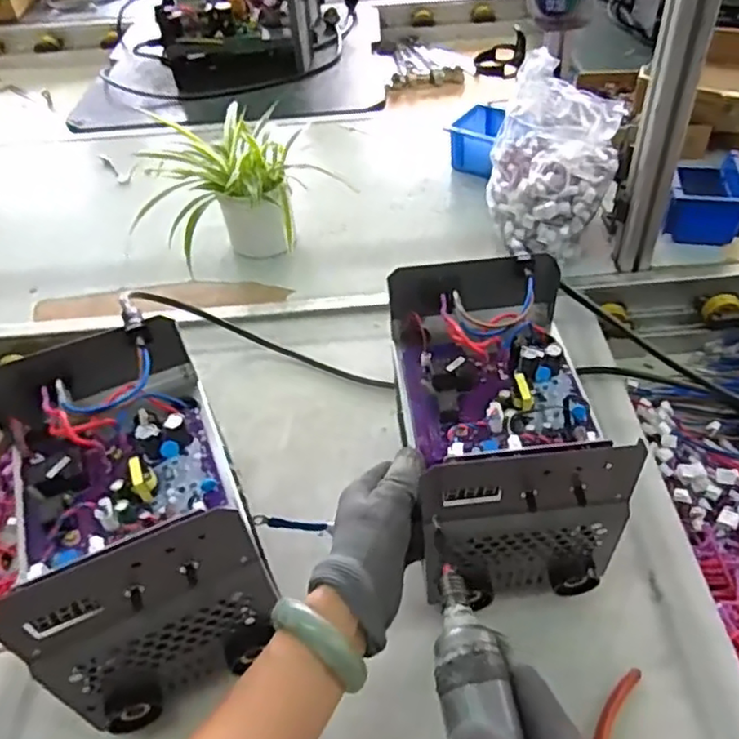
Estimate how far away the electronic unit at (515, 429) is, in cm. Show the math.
Edge pixels: (487, 257), (487, 606)
Real size ≈ 28.6 cm
Size in pixels = 606 − 257 = 349 px
Focal length ≈ 650 px
Distance = focal length × real size ÷ size in pixels = 650 × 28.6 ÷ 349 = 53.3 cm
